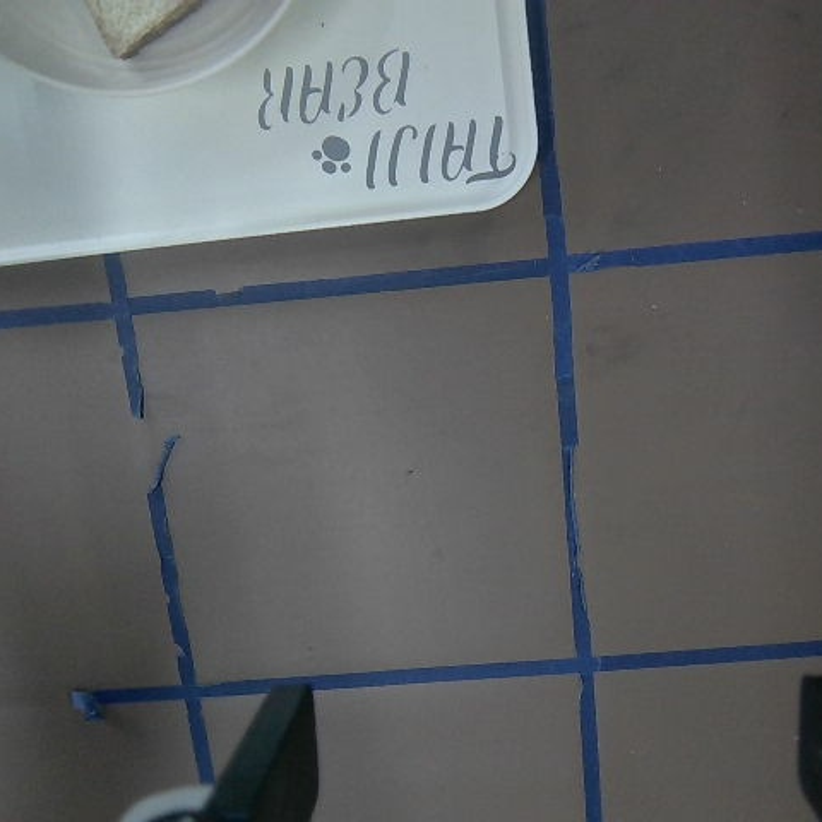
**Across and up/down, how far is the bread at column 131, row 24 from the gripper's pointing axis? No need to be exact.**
left by 20 centimetres, up by 23 centimetres

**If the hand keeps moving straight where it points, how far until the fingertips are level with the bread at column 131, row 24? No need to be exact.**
approx. 28 centimetres

